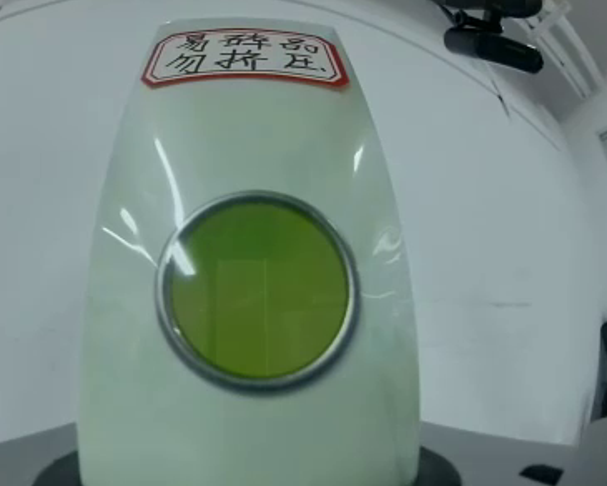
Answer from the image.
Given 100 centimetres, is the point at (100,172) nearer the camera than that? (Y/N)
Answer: Y
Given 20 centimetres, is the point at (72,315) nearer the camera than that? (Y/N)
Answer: N
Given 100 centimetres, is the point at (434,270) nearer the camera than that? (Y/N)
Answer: Y
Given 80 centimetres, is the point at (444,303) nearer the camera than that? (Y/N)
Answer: Y
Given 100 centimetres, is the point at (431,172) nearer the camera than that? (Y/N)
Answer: Y
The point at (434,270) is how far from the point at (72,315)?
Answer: Close to 79.6 centimetres.
